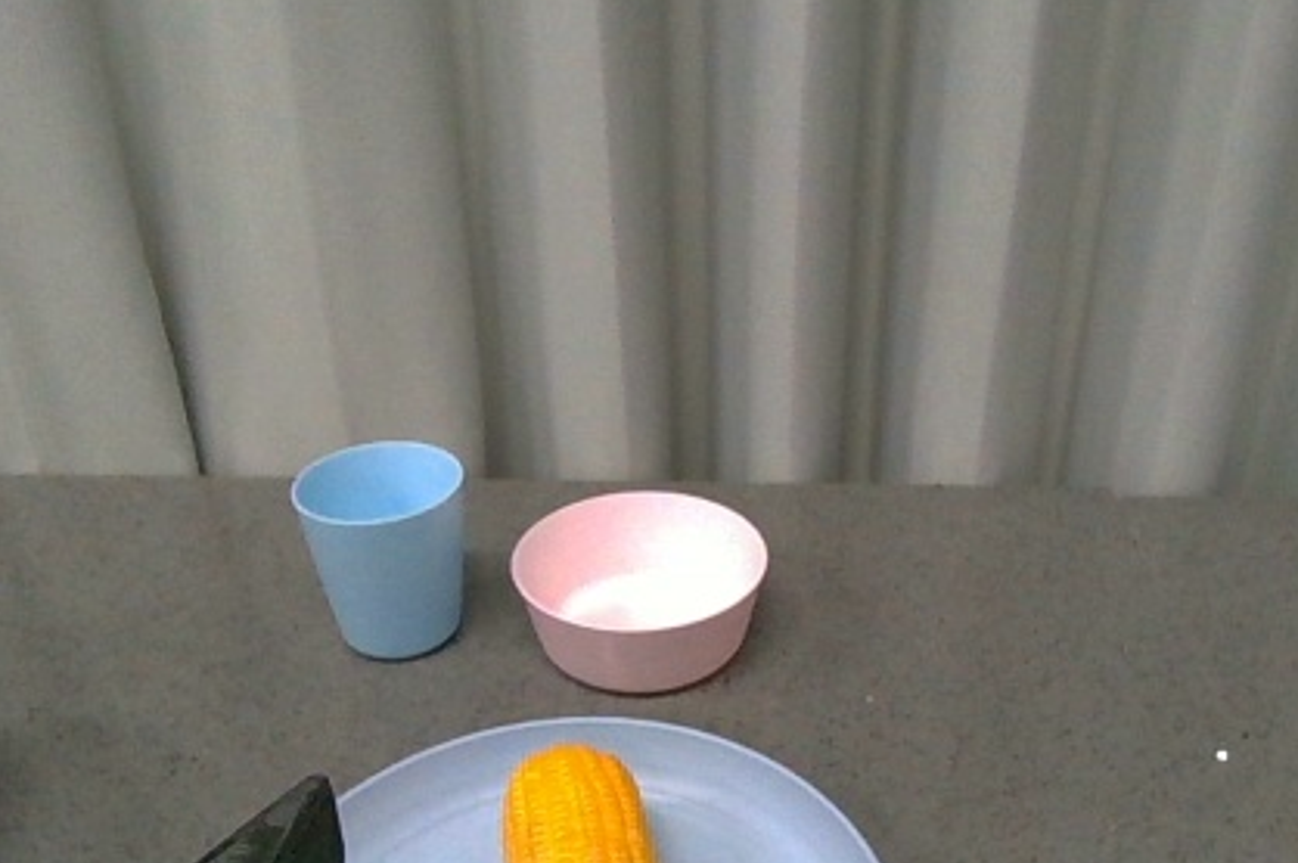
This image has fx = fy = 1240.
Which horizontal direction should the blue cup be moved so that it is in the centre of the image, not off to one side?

Right.

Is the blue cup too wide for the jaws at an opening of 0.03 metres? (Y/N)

Y.

